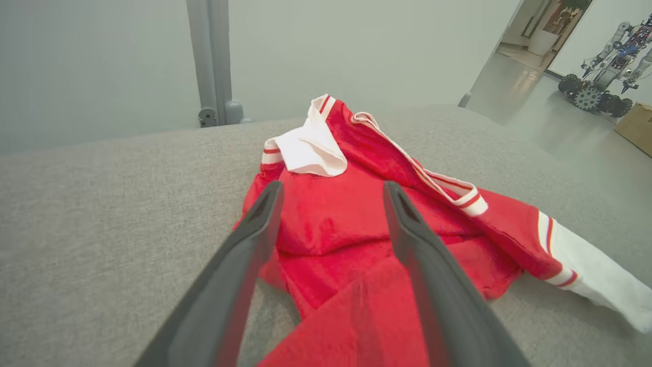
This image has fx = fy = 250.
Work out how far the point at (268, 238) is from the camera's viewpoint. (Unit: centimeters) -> ~8.3 cm
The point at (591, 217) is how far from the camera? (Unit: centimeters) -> ~30.7 cm
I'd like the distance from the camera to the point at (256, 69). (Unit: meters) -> ~0.570 m
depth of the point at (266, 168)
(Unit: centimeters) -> ~21.2 cm
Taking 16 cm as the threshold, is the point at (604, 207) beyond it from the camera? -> yes
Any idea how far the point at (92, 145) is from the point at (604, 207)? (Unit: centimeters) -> ~65.1 cm
